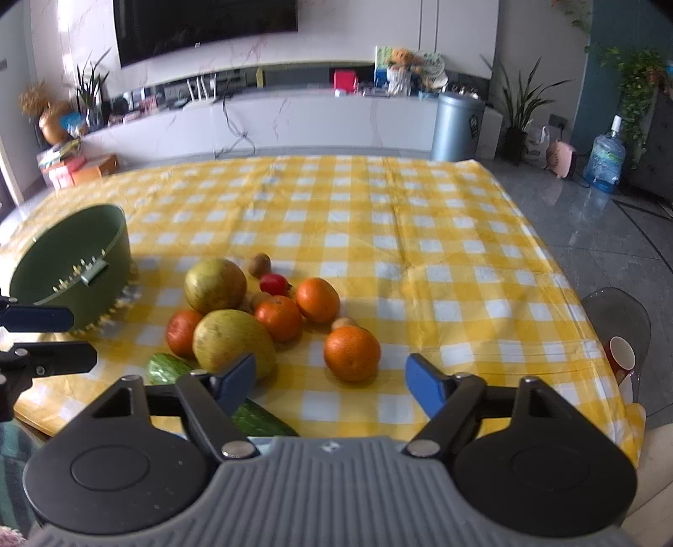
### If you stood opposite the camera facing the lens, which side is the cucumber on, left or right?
right

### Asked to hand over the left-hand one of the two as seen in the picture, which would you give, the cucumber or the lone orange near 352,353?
the cucumber

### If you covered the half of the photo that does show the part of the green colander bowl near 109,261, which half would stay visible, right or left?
right

